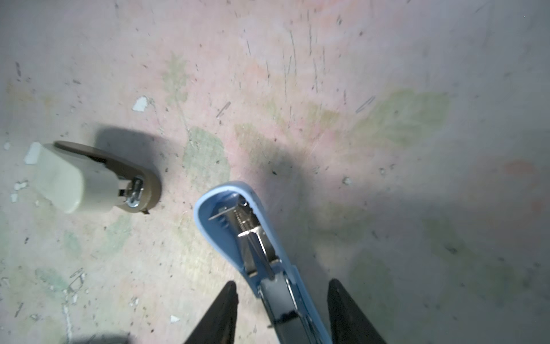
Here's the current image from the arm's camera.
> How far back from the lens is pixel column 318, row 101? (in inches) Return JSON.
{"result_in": 4.5}
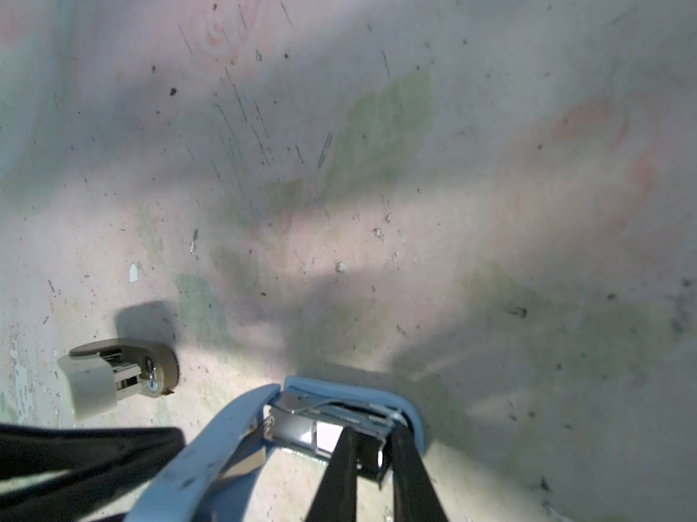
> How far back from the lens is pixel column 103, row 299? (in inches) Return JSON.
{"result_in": 8.2}
